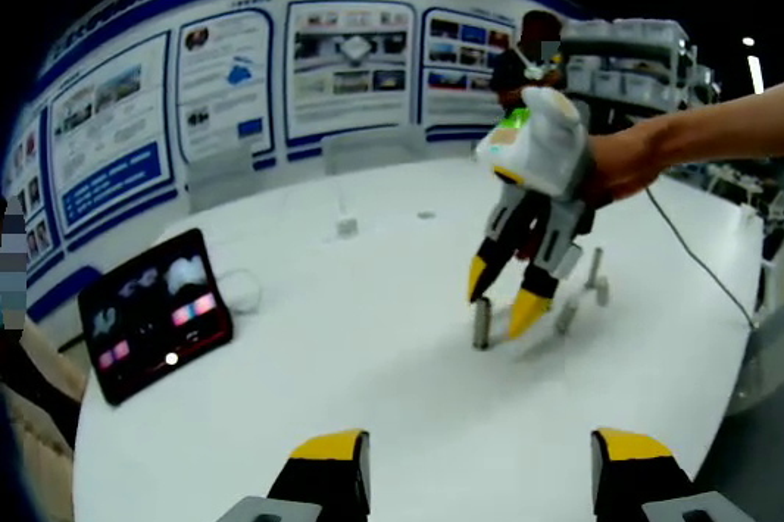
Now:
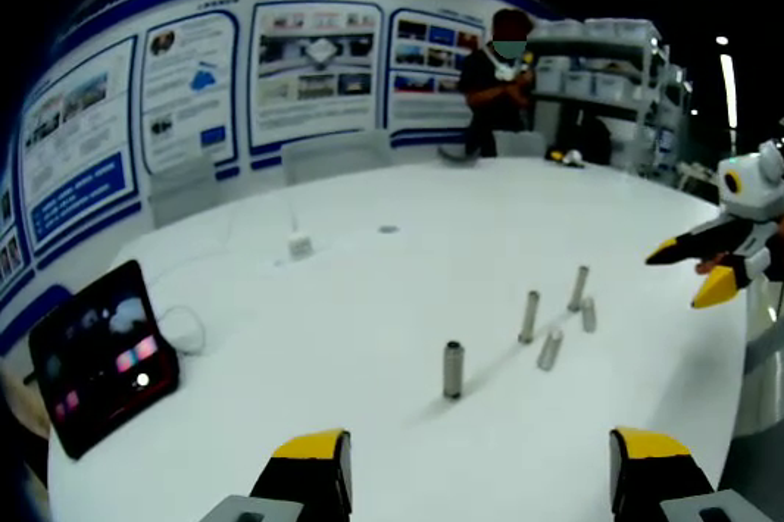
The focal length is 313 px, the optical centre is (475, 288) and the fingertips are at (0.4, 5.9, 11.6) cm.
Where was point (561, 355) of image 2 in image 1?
[576, 322]
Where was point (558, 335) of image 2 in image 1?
[574, 305]
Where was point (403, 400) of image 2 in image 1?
[436, 362]
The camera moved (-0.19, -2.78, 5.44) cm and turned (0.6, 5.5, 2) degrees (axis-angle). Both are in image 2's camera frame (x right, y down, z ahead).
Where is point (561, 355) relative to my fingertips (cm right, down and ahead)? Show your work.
Match in image 1: (576, 322)
Lens distortion: small
Corrected for the turn = (576, 322) rotated by (-0.6, -5.5, -2) degrees = (545, 321)
Disparity in y = 321 − 355 = -34 px
Pixels from centre = 321 − 288 = 33 px
Depth = (focal length × move down − pixels from centre × move ahead) ÷ disparity = (313 × (-2.78) − 33 × 5.44) ÷ (-34) = (-870.14 − 179.52) ÷ (-34) = -1049.66 ÷ (-34) = 30.9 cm
Right of the camera ≈ 8.8 cm
Down from the camera ≈ 7.0 cm
From the fingertips = (right, down, depth) − fingertips = (8.8, 7.0, 30.9) − (0.4, 5.9, 11.6) = (8.4, 1.1, 19.3) cm
Between the fingers? no
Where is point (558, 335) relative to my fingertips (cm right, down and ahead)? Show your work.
Match in image 1: (574, 305)
Lens distortion: small
Corrected for the turn = (574, 305) rotated by (-0.6, -5.5, -2) degrees = (542, 305)
Disparity in y = 305 − 335 = -30 px
Pixels from centre = 305 − 288 = 17 px
Depth = (focal length × move down − pixels from centre × move ahead) ÷ disparity = (313 × (-2.78) − 17 × 5.44) ÷ (-30) = (-870.14 − 92.48) ÷ (-30) = -962.62 ÷ (-30) = 32.1 cm
Right of the camera ≈ 8.8 cm
Down from the camera ≈ 5.1 cm
From the fingertips = (right, down, depth) − fingertips = (8.8, 5.1, 32.1) − (0.4, 5.9, 11.6) = (8.4, -0.8, 20.5) cm
Between the fingers? no
